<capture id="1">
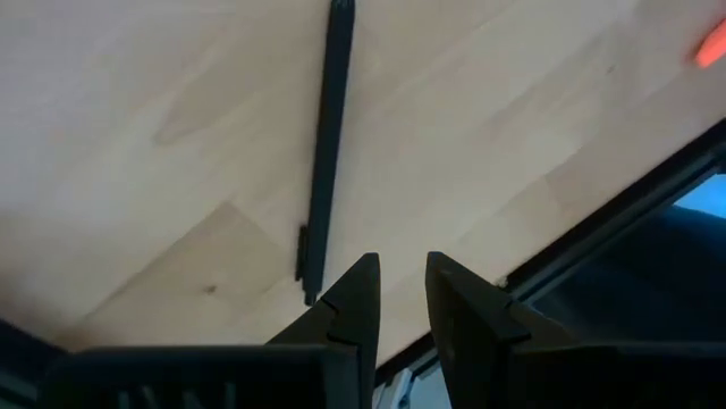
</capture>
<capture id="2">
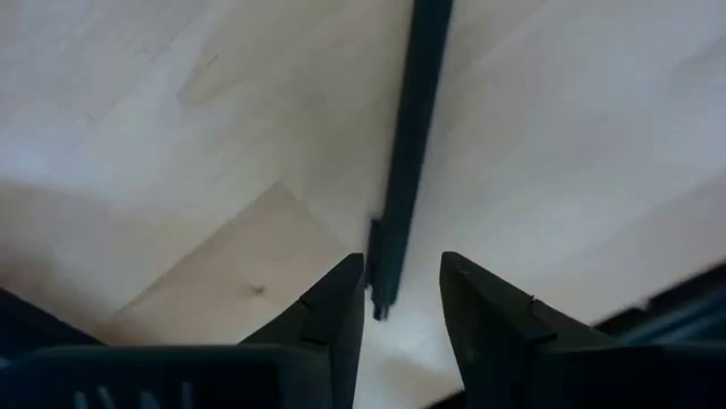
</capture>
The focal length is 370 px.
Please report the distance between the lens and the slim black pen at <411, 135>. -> 11.3cm.
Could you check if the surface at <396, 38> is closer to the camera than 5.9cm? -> No.
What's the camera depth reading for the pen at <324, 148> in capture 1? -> 16.0cm.
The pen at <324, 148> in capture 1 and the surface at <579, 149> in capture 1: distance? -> 13.7cm.
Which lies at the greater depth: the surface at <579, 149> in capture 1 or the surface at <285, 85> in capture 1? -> The surface at <579, 149> in capture 1.
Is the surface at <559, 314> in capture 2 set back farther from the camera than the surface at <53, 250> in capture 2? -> No.
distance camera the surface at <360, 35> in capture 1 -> 14.6cm.
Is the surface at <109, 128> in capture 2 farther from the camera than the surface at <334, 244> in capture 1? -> No.
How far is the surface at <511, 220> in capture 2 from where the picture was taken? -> 13.6cm.
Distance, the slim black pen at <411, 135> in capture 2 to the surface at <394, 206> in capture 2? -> 2.5cm.
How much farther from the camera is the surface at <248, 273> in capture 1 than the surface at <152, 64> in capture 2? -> 8.0cm.
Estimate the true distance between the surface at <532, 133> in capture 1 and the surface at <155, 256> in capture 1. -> 19.1cm.
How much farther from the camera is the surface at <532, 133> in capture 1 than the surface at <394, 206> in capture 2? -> 5.9cm.
